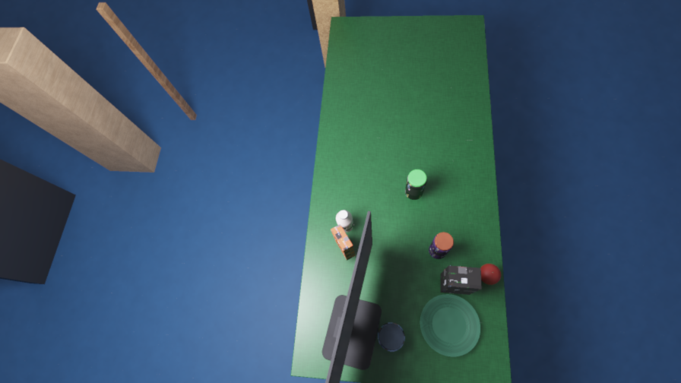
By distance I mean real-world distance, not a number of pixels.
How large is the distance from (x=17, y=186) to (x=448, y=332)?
7.270 feet

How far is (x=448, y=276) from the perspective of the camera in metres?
1.185

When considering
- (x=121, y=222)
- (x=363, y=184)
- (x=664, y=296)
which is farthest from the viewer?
(x=121, y=222)

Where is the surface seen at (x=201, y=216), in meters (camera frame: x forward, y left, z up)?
(2.207, 0.819, -0.150)

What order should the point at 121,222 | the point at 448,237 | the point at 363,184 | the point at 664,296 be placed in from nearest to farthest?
1. the point at 448,237
2. the point at 363,184
3. the point at 664,296
4. the point at 121,222

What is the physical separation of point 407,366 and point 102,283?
5.839ft

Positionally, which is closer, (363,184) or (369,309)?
(369,309)

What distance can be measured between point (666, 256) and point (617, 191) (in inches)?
15.25

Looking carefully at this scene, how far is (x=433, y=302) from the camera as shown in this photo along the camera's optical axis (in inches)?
51.44

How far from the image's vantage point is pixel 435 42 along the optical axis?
1.728 meters

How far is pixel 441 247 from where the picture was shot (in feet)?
4.065

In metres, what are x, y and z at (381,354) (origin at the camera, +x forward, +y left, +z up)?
(1.276, -0.138, -0.554)

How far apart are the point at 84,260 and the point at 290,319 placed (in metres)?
1.270

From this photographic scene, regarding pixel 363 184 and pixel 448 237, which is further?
pixel 363 184

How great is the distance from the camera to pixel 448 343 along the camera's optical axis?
1264 mm

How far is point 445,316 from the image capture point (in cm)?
129.7

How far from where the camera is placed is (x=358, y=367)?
125.9cm

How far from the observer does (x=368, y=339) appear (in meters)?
1.288

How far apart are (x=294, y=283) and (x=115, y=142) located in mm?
1209

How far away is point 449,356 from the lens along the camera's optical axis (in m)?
1.238

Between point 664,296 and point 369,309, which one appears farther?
point 664,296

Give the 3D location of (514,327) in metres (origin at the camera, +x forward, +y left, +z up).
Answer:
(1.843, -0.852, -0.665)

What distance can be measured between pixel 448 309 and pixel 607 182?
140.3cm
